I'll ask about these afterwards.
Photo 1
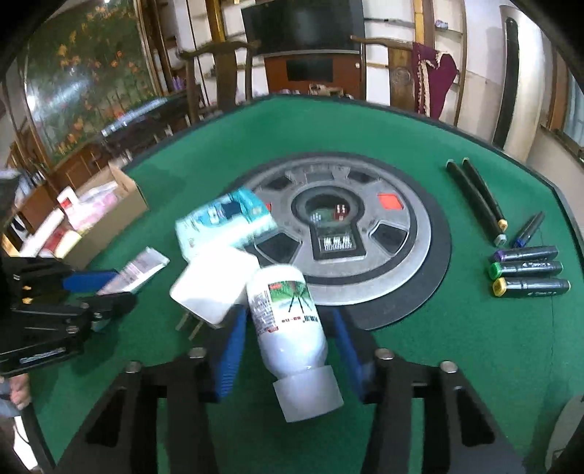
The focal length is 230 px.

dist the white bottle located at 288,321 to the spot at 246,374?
0.05 m
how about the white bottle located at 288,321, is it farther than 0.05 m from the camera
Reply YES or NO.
YES
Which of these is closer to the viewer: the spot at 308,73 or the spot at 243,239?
The spot at 243,239
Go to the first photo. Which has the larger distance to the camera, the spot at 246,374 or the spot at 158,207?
The spot at 158,207
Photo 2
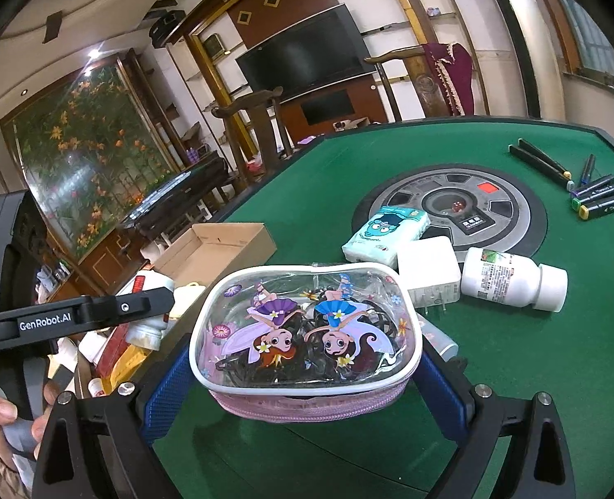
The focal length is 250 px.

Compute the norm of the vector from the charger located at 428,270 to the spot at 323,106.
2.43 m
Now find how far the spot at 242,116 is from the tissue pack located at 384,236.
2.99 m
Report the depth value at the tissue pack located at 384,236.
0.22 m
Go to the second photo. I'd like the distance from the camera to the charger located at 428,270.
0.16 m
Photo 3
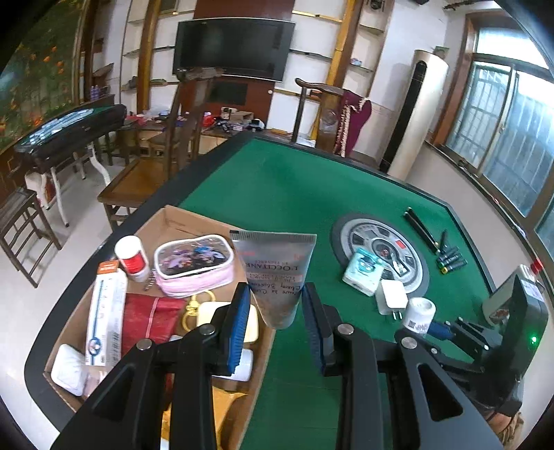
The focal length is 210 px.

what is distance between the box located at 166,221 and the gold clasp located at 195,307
0.16 m
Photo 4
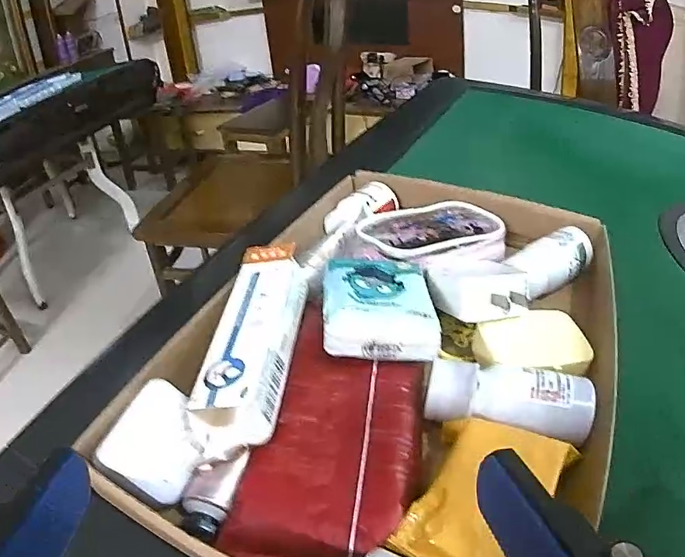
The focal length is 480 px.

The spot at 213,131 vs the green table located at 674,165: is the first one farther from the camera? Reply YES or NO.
YES
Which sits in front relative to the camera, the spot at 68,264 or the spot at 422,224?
The spot at 422,224
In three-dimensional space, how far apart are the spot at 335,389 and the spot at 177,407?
0.07 m
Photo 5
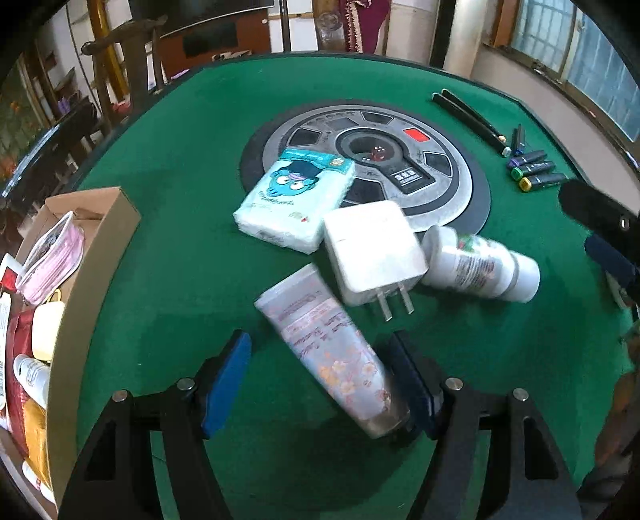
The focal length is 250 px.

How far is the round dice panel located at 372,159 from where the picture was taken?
0.19 m
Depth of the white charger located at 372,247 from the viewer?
0.12 m
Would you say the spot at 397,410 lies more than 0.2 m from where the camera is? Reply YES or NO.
NO
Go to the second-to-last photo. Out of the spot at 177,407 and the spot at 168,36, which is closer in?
The spot at 177,407
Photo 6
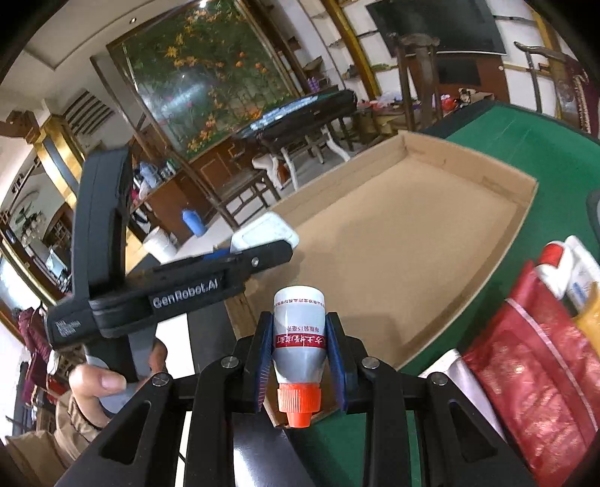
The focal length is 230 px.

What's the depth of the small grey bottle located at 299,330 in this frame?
0.10 m
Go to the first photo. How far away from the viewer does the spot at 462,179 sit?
0.20 m
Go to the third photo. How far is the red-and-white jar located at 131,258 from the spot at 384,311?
0.34 m
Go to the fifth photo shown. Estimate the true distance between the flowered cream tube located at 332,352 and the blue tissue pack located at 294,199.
0.09 m
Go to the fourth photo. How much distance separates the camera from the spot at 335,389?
0.21 m
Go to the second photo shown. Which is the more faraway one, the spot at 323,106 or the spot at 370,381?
The spot at 323,106
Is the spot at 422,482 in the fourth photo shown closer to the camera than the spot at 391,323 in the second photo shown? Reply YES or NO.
NO
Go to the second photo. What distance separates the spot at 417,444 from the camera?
0.10 m
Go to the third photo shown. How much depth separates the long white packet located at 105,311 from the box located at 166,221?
0.15 m
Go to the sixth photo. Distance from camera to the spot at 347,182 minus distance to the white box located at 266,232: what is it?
0.09 m
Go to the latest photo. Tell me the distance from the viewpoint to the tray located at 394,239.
0.20 m
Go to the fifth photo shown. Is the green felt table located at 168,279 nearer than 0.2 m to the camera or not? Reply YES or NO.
YES
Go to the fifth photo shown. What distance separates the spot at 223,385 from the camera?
0.08 m
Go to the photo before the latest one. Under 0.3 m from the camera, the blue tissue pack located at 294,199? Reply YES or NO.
YES
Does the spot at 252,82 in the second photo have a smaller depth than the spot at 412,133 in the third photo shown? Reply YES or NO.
NO
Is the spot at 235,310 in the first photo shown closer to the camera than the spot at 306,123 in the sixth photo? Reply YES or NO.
YES
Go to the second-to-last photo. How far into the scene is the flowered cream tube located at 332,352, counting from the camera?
0.11 m
